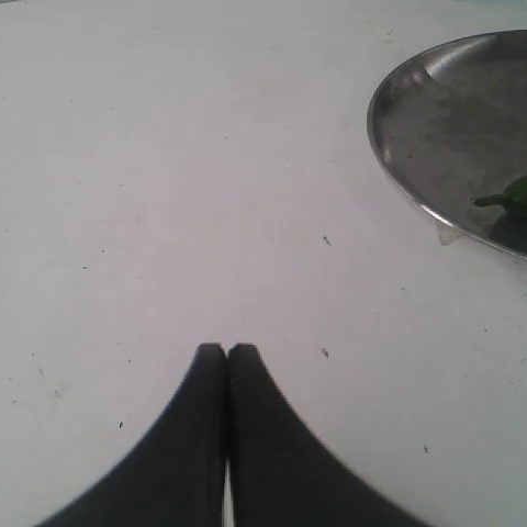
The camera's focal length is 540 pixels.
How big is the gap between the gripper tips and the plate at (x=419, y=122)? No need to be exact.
Close to 30 centimeters.

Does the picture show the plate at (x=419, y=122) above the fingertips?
Yes.

